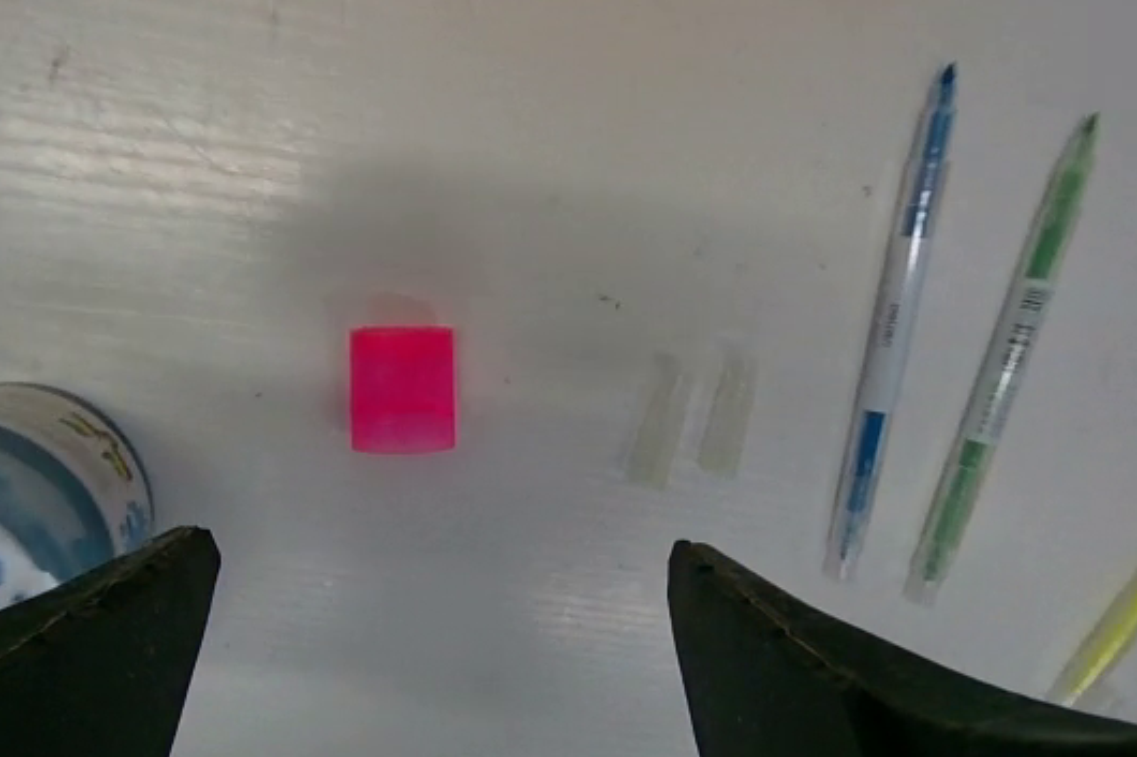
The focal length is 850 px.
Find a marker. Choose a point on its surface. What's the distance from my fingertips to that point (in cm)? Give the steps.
Where the fingertips would meet: at (435, 554), depth ≈ 14.9 cm
Marker: at (925, 174), depth ≈ 22.7 cm
Forward = object depth − fingertip depth = 22.7 − 14.9 = 7.8 cm
Right of the fingertips ≈ 13.0 cm
Down from the fingertips ≈ -9.4 cm
Distance = √(forward² + right² + down²) = √(7.8² + 13.0² + (-9.4)²) = 17.8 cm
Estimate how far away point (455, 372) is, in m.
0.223
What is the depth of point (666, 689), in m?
0.258
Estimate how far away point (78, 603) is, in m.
0.107
